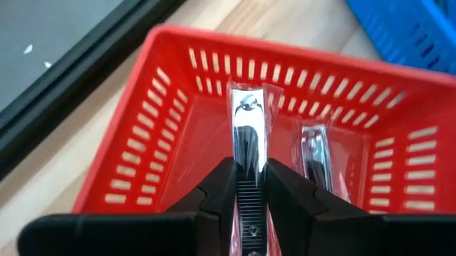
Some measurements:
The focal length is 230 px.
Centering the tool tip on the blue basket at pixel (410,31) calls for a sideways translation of 9.1 centimetres to the right.
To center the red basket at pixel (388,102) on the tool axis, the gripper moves 7.4 centimetres to the right and 2.8 centimetres up.
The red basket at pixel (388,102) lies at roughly 12.1 centimetres from the camera.
